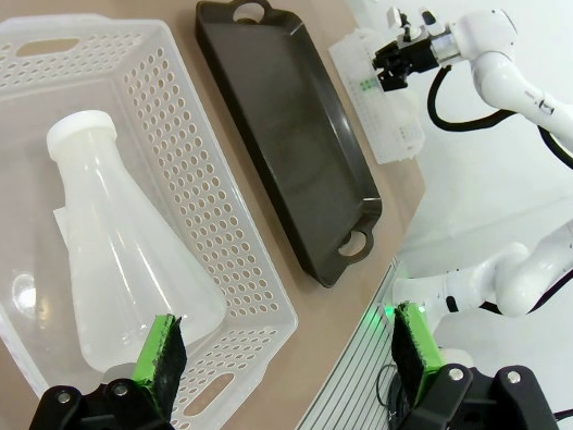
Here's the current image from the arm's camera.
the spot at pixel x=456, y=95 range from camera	157.1 centimeters
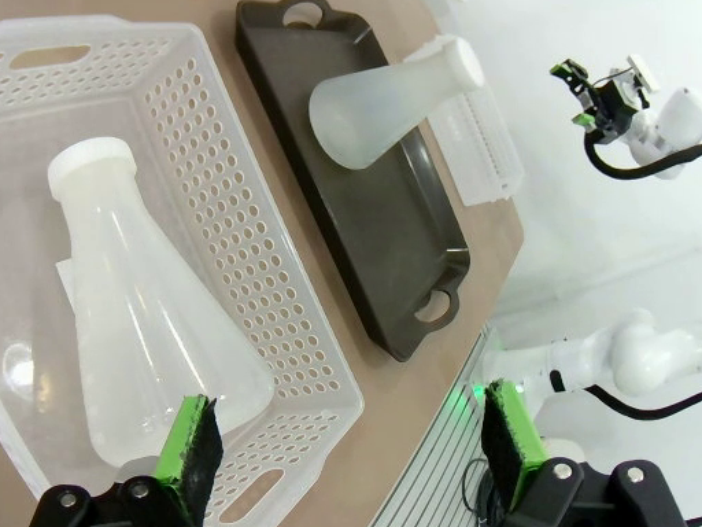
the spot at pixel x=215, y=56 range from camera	41.3 centimeters
